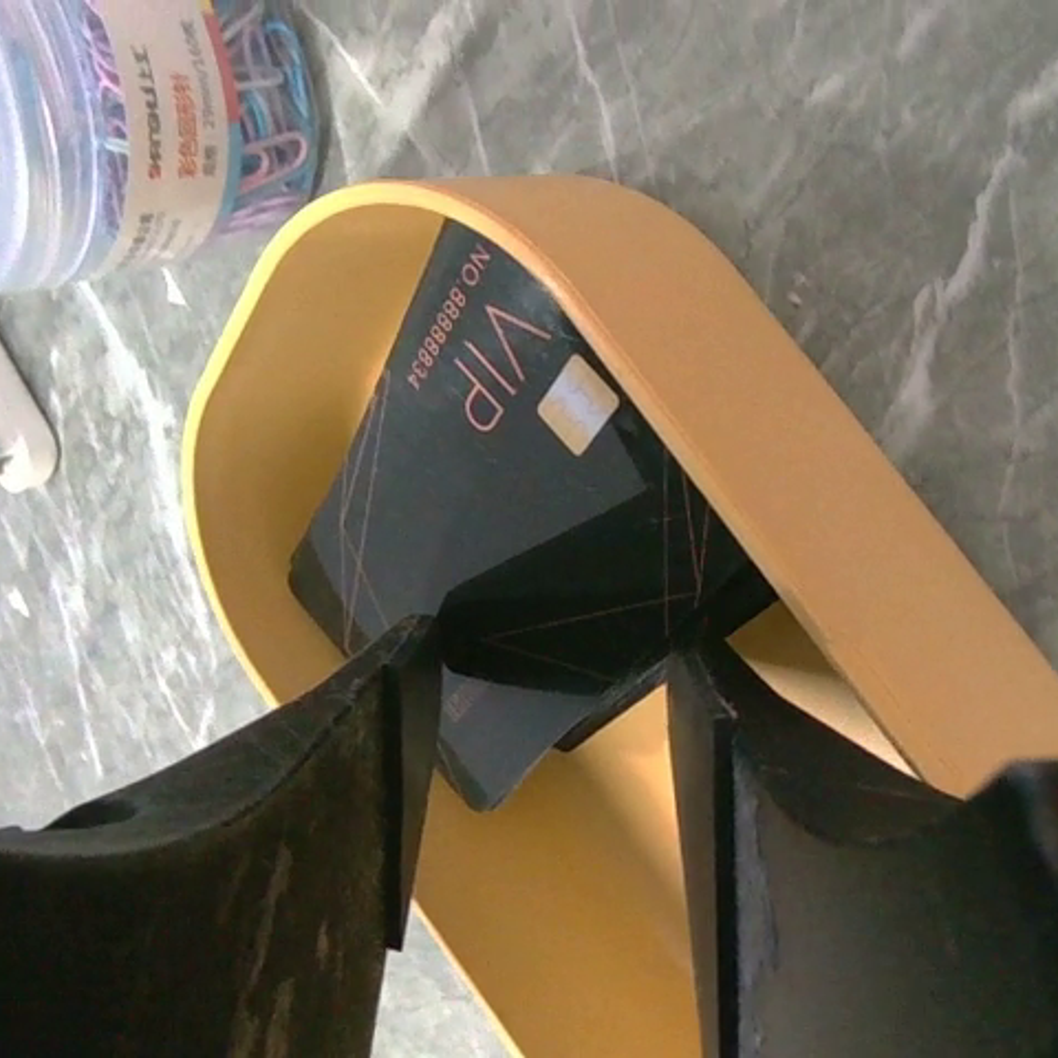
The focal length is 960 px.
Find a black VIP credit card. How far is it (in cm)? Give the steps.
Location: (514, 519)
Endpoints: (377, 384), (623, 707)
Size in pixels = sqrt((623 - 377)**2 + (707 - 384)**2) = 406 px
Physical size ~ 6.0 cm
Depth = focal length * physical size / size in pixels = 960 * 6.0 / 406 = 14.2 cm
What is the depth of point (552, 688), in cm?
14.4
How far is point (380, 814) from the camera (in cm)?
11.4
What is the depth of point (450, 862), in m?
0.168
